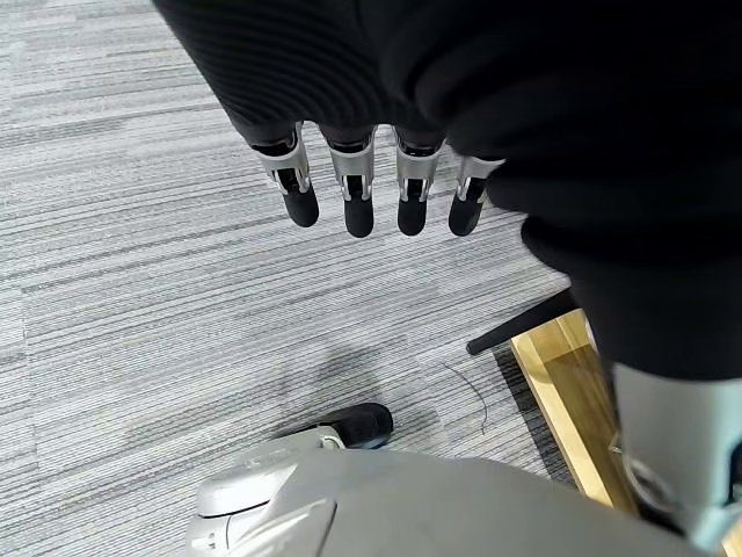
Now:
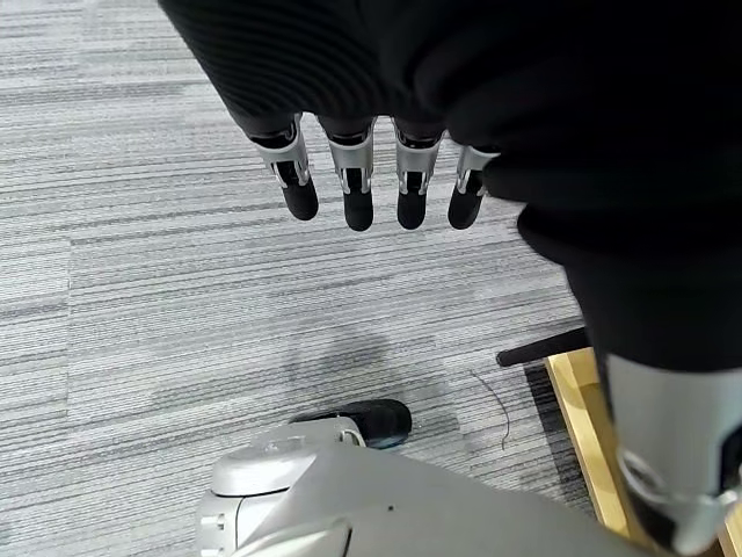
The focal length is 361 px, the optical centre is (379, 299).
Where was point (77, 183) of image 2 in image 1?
[22, 230]
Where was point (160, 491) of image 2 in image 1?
[145, 530]
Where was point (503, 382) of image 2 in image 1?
[476, 370]
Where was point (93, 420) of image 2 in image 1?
[66, 468]
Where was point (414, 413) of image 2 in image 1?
[394, 412]
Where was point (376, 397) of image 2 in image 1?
[355, 402]
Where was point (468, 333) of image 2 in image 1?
[437, 328]
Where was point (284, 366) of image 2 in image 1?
[259, 385]
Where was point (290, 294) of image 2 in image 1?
[256, 313]
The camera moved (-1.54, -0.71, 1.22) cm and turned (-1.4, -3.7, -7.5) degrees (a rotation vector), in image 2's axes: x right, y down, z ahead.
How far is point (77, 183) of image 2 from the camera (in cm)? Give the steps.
Match in image 1: (22, 230)
Lens distortion: small
Corrected for the turn = (22, 230) rotated by (1.4, 3.7, 7.5) degrees = (75, 183)
Parallax in x = 75 - 77 = -2 px, too small to triangulate
Estimated depth ≈ 55.9 cm
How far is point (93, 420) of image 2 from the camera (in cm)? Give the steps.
Match in image 1: (66, 468)
Lens distortion: small
Corrected for the turn = (66, 468) rotated by (1.4, 3.7, 7.5) degrees = (90, 411)
Parallax in y = 411 - 420 = -9 px, too small to triangulate
Estimated depth ≈ 48.2 cm
